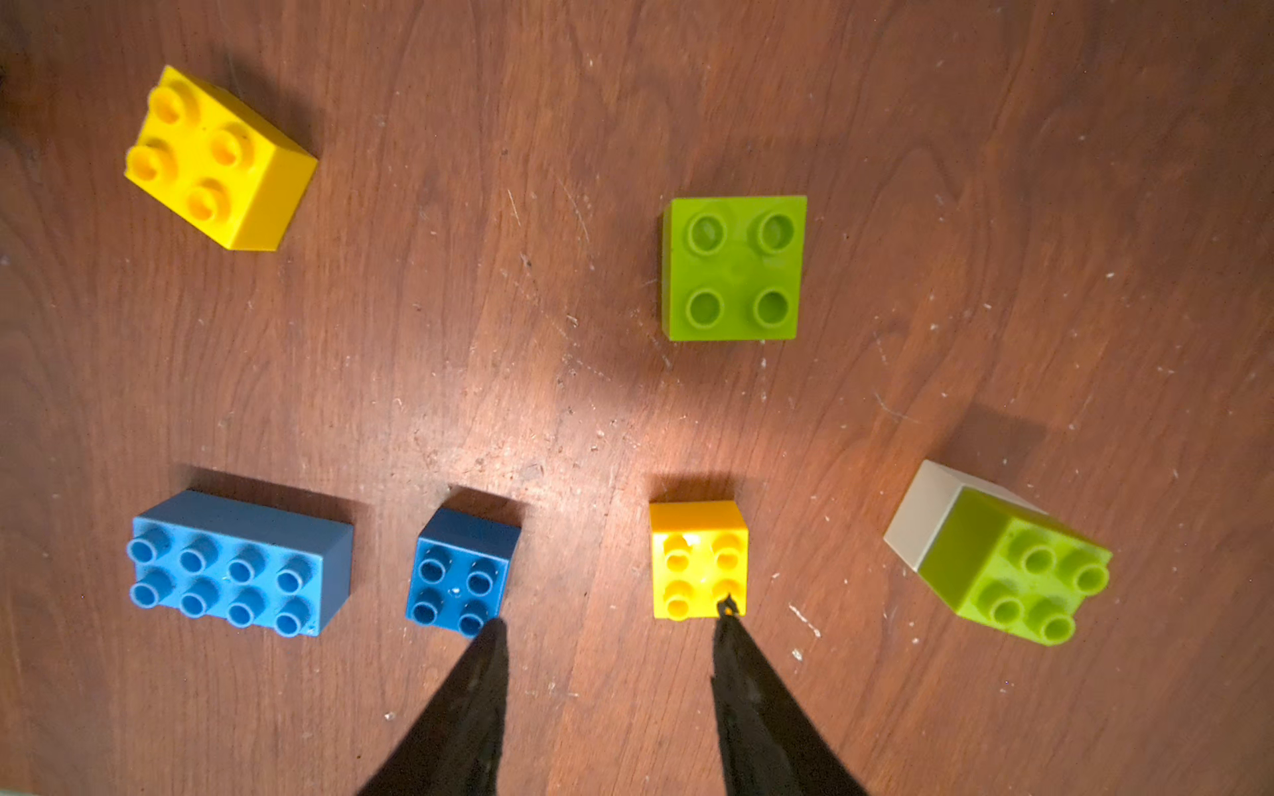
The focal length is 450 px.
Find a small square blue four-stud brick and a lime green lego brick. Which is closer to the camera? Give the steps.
Small square blue four-stud brick: at (466, 545), depth ≈ 15.0 cm
Lime green lego brick: at (732, 241), depth ≈ 10.5 cm
Comparison: 10.5 < 15.0
Answer: lime green lego brick
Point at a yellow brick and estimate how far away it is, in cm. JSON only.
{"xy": [214, 161], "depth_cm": 12.0}
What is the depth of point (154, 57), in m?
0.132
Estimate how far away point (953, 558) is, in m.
0.136
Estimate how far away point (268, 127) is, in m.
0.131
